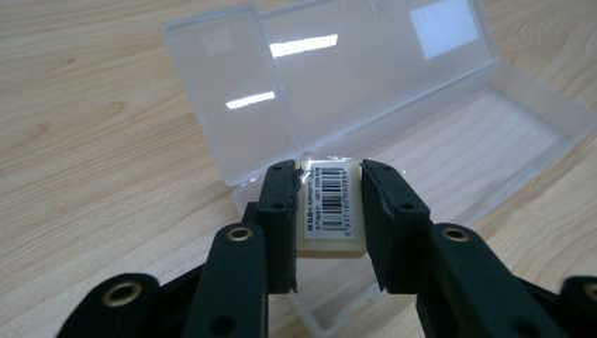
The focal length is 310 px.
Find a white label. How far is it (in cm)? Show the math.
Pixel: (328, 182)
Opposite edges: (304, 200), (352, 200)
Span in pixels = 352 - 304 = 48 px
Actual span ≈ 1.5 cm
Distance = focal length × actual span / span in pixels = 310 × 1.5 / 48 = 9.7 cm
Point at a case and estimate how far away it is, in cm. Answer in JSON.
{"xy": [356, 79], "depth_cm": 17.1}
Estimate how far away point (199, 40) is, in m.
0.13
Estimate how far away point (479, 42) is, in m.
0.21
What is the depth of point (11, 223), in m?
0.14
